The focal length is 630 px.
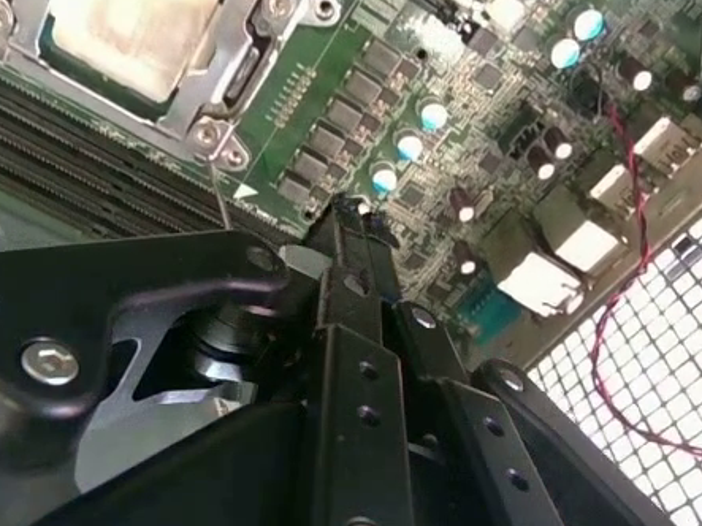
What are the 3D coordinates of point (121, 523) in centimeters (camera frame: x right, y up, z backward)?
(-2.2, -2.5, -5.9)

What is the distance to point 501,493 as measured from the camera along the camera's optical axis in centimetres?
7.9

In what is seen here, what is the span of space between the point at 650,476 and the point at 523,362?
0.07 m

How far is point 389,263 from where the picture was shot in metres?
0.14

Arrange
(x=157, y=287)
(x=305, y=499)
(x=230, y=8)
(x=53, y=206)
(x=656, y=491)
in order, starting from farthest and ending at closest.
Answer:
(x=53, y=206), (x=230, y=8), (x=656, y=491), (x=157, y=287), (x=305, y=499)

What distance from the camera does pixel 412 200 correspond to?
8.69 inches

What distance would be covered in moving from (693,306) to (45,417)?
164mm

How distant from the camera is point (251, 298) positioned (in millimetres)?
104

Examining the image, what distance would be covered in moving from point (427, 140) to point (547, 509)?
0.15m

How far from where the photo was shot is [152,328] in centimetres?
9.1

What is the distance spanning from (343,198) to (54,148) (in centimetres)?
10.9

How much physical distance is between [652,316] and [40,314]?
0.16m

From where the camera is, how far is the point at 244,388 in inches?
4.45

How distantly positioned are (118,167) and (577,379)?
16.4 cm

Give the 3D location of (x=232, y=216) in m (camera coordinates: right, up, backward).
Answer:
(-0.042, 0.017, -0.222)

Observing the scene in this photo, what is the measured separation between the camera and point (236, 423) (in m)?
0.08

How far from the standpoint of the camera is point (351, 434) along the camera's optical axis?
76 millimetres

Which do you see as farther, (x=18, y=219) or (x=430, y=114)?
(x=18, y=219)

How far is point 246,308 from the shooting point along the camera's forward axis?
10.5 cm

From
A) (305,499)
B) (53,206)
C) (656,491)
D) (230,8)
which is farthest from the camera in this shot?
(53,206)

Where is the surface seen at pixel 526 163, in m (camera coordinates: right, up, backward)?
(0.058, 0.033, -0.213)

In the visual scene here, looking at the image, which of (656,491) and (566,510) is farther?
(656,491)

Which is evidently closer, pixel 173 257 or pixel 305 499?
pixel 305 499
